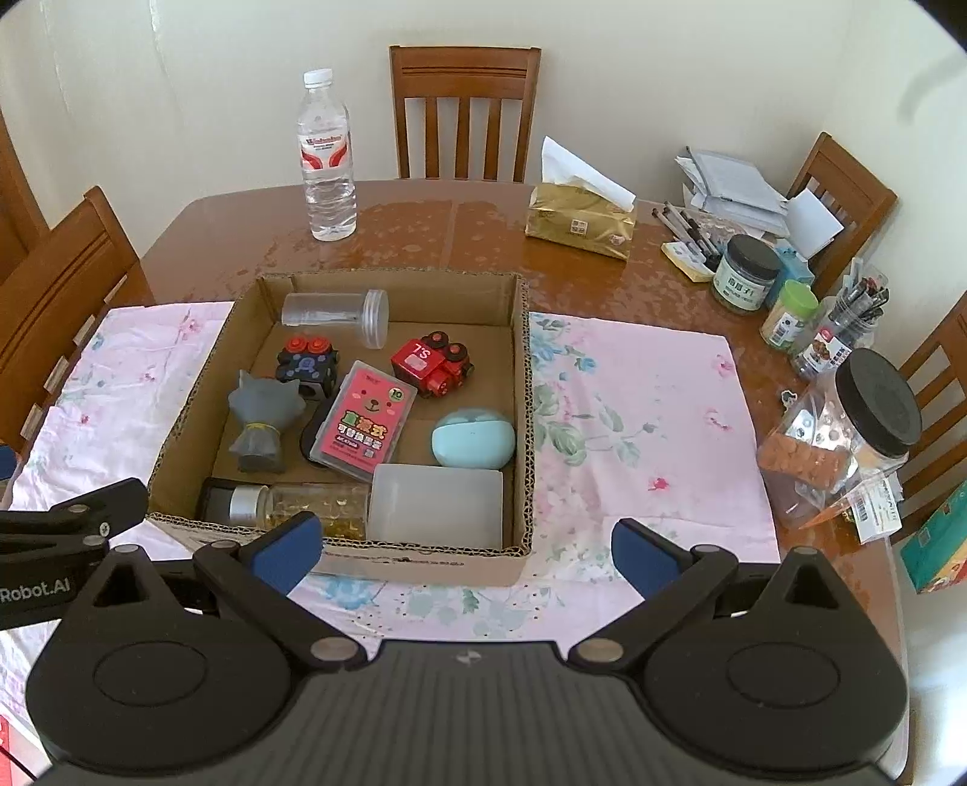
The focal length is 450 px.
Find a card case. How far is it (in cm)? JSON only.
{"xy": [366, 421], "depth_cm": 32.0}
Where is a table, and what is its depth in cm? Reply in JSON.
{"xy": [454, 242], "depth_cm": 51.6}
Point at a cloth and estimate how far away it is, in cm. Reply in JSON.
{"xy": [641, 424], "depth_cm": 37.0}
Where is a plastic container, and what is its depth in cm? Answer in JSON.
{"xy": [437, 505], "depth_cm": 26.8}
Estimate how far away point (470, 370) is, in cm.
36.3
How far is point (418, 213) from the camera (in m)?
0.556
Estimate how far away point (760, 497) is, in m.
0.327
